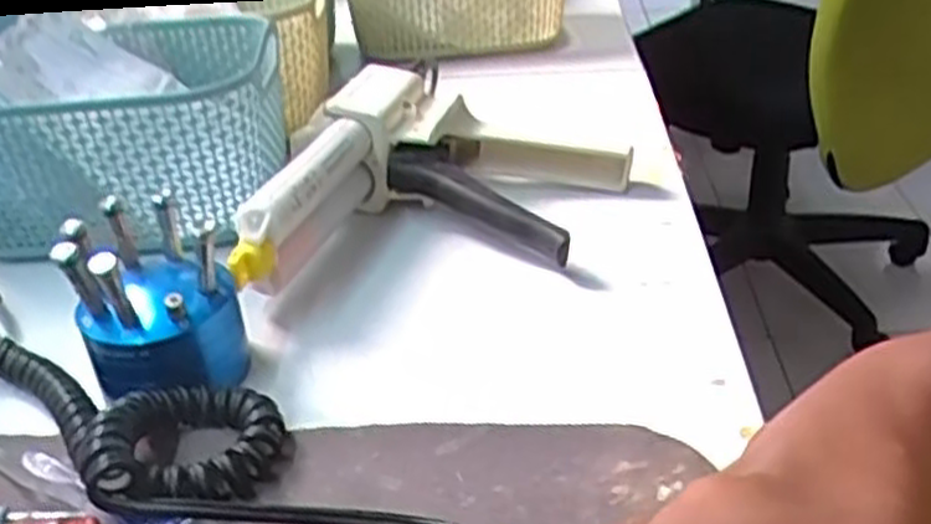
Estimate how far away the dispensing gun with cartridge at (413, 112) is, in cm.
43.4
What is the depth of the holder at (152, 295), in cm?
35.7
